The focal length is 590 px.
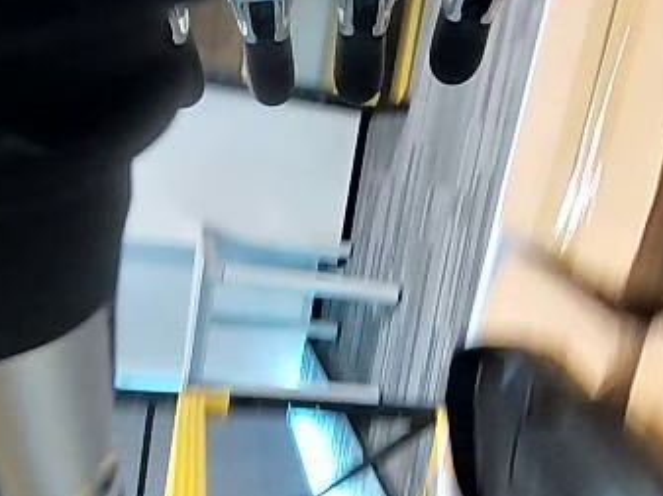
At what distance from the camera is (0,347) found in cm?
6.0

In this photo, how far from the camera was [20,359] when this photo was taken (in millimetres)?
62

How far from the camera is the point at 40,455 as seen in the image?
2.82 inches

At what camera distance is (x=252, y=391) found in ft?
3.612

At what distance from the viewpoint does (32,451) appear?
0.070m

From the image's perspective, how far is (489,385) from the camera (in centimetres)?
49.0

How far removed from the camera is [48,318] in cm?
6.1

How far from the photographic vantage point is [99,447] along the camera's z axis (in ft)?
0.261

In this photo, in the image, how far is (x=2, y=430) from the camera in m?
0.067
